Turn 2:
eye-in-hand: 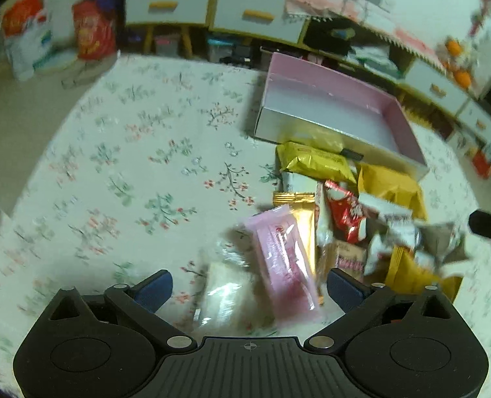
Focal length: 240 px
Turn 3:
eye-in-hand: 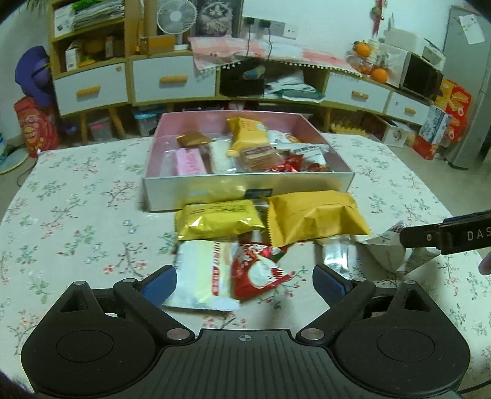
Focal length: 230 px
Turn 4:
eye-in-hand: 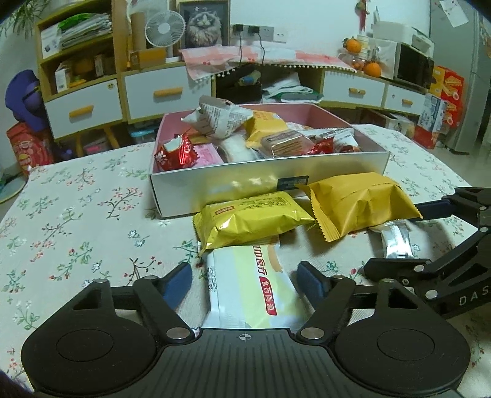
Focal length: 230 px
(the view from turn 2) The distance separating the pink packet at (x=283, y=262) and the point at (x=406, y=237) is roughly 5.0 inches.
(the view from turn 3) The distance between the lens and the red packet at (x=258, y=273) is 6.7 inches.
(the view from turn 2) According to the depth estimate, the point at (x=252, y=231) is 7.4 inches from the camera.
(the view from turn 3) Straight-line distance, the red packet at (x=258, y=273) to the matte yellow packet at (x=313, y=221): 3.2 inches.
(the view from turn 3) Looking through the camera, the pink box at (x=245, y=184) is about 9.6 inches away.
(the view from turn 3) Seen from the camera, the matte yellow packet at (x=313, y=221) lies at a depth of 8.4 inches.
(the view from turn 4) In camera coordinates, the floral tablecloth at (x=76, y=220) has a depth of 7.7 inches.
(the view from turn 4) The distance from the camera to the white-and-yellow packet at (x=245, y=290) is 5.1 inches.
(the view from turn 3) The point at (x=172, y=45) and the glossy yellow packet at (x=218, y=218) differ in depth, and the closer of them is the glossy yellow packet at (x=218, y=218).
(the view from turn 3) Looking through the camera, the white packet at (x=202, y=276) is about 7.3 inches away.
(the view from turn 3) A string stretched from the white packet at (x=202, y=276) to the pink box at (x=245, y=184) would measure 4.3 inches.
